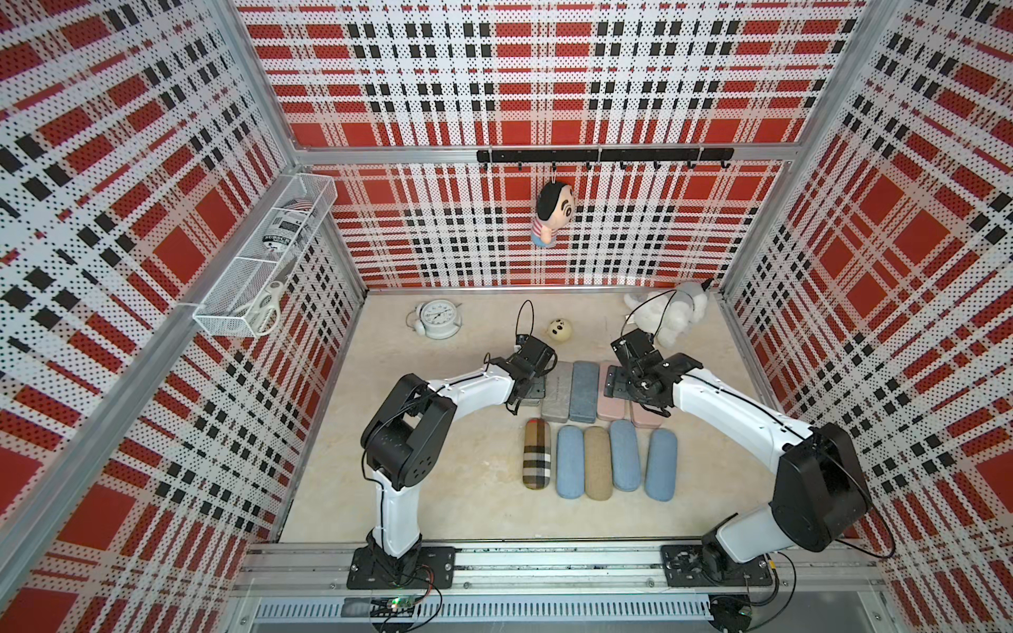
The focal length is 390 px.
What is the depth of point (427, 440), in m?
0.501
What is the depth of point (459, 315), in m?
1.151
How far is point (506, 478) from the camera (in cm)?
86.6
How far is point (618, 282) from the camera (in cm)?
128.0
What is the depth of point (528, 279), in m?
1.278
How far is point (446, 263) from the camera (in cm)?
122.0
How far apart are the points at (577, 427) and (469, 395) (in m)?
0.429
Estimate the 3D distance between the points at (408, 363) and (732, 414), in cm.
84.3
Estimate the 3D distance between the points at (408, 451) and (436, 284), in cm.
84.5
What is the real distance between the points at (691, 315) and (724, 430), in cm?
61.7
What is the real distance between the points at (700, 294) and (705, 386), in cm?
61.0
